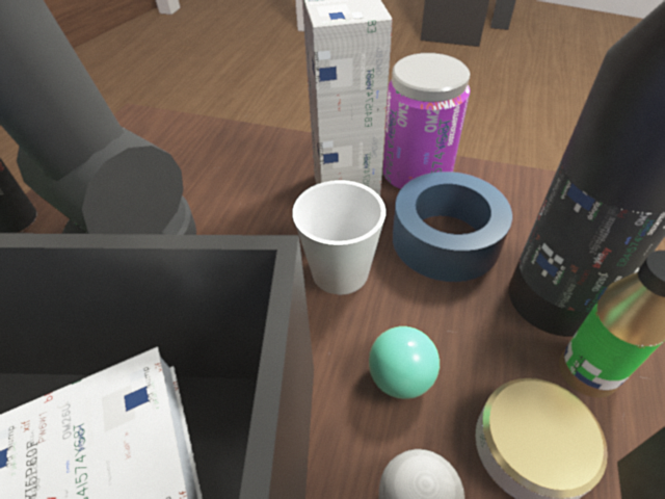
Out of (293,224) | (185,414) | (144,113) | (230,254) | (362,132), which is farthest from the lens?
(144,113)

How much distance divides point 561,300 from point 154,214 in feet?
1.231

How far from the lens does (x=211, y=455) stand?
35.7cm

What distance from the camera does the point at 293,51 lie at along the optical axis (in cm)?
259.0

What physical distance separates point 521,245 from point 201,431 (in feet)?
1.196

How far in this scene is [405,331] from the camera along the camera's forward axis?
0.368 m

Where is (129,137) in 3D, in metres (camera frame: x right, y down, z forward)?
(-0.179, -0.099, 0.408)

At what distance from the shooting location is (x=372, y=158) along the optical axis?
486 millimetres

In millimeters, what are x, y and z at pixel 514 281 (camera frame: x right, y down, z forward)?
(173, 30, 438)

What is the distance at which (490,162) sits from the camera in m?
0.593

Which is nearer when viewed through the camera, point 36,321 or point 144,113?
point 36,321

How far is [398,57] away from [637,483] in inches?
101.40

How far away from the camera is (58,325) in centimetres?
34.5

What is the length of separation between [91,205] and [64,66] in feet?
0.354

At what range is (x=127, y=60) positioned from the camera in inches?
101.03

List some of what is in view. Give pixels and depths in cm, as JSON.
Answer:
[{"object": "jar", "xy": [424, 116], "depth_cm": 47.4}, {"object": "cup", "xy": [339, 222], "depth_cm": 46.9}, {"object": "can", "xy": [540, 441], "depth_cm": 32.7}]

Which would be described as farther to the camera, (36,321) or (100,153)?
(100,153)

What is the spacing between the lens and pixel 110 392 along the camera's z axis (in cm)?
28.2
